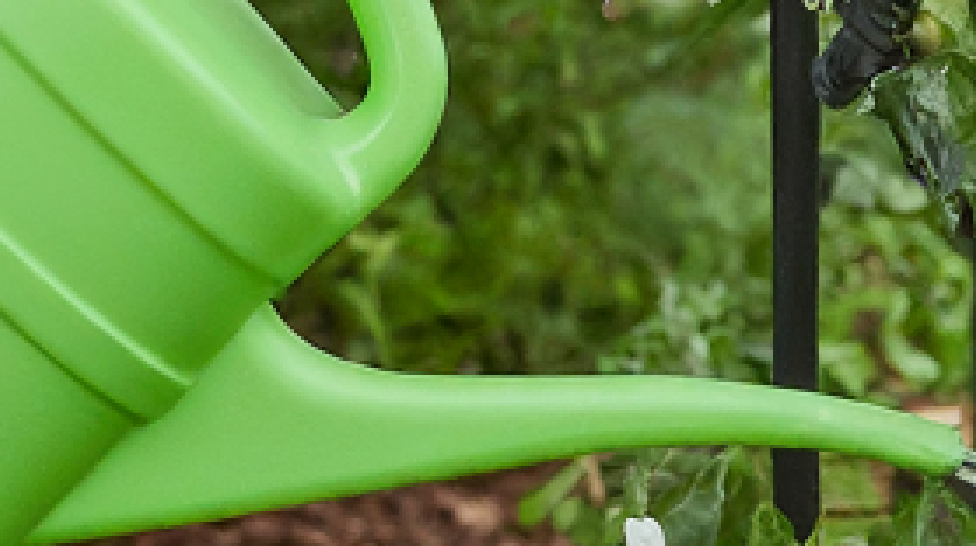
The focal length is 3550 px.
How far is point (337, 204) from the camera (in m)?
0.889
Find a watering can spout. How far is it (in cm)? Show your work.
Location: (435, 435)
Edges: (57, 505), (946, 428)
Apparent span = √((946 - 57)² + (505 - 428)²) = 892 px
Real span ≈ 23.4 cm
Distance from the camera = focal length · real span / apparent span = 3550 · 23.4 / 892 = 93.1 cm
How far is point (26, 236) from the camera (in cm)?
87.7
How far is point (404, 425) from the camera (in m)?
0.930
